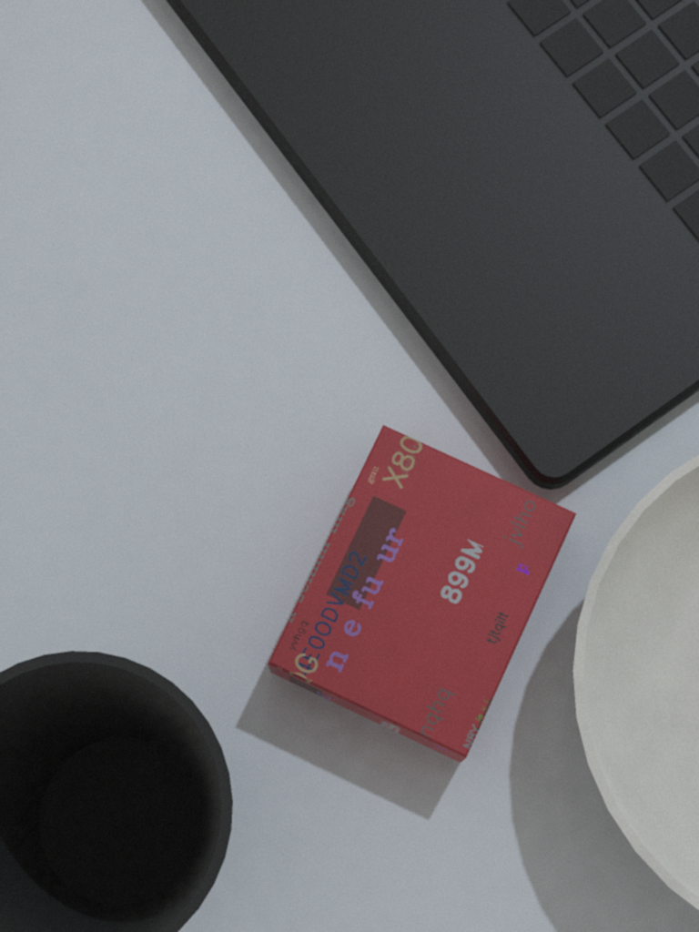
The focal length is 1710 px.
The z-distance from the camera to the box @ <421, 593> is 21 inches.
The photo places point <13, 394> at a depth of 23 inches.
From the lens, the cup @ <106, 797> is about 22 inches away.
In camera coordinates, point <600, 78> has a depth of 24 inches.
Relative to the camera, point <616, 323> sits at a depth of 23 inches.
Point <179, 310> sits 23 inches from the camera.
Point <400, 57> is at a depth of 24 inches.
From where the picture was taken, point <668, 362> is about 23 inches away.
